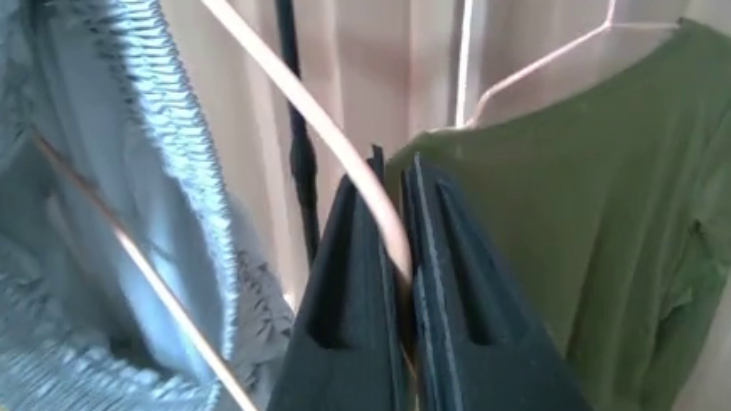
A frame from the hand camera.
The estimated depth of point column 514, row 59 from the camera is 0.70 metres.
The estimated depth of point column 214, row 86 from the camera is 0.94 metres.
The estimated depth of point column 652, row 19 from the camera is 0.61 metres.
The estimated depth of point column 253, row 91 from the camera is 0.93 metres.
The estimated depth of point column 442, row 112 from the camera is 0.80 metres.
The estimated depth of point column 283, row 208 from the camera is 1.08 metres.
